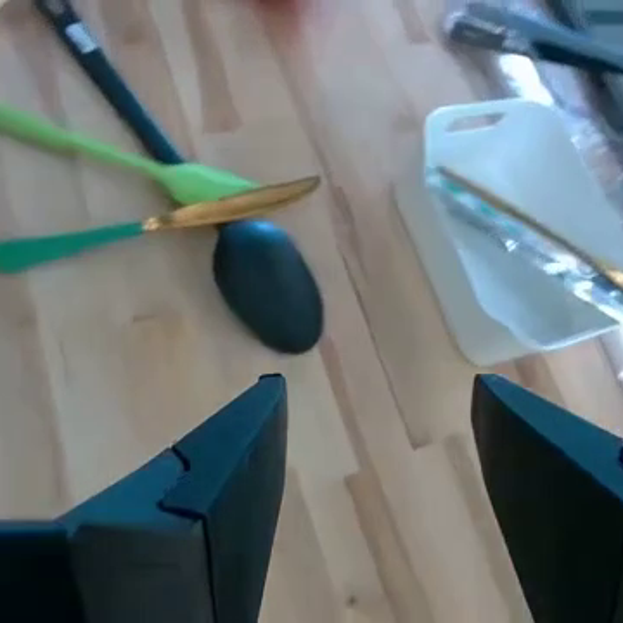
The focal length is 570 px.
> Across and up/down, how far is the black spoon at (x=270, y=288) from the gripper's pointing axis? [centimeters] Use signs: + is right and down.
[-6.0, 7.2]
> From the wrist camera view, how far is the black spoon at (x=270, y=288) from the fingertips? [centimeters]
29.8
